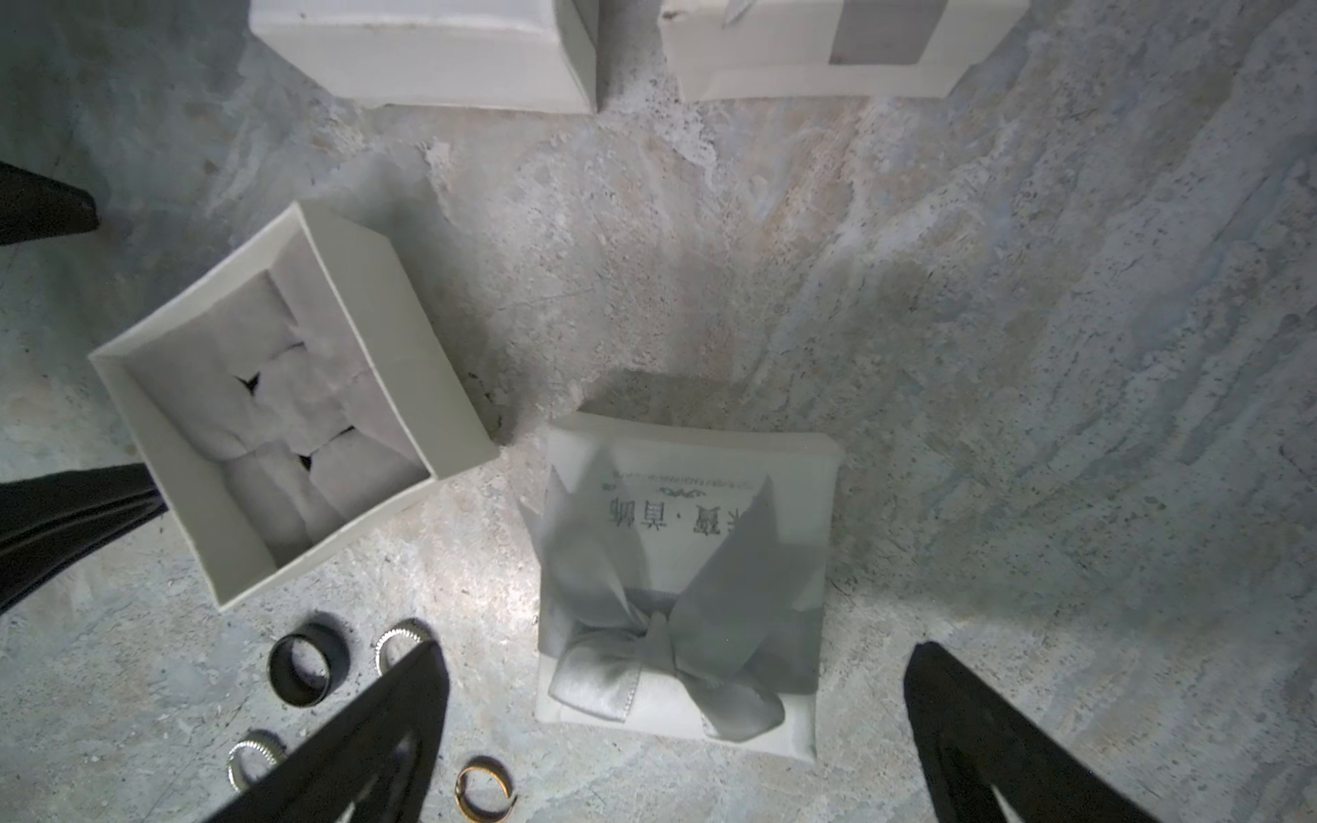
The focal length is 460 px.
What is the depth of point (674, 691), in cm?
11.0
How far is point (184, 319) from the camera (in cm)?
12.8
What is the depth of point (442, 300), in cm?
14.9
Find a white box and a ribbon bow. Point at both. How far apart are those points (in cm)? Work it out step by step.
White box: pixel (354, 252), depth ≈ 12.8 cm
Ribbon bow: pixel (729, 641), depth ≈ 11.2 cm
Gap across the image ≈ 13.8 cm
Depth gap = 12.8 - 11.2 = 1.6 cm
Total distance = √(gap across the image² + depth gap²) = √(13.8² + 1.6²) = 13.9 cm
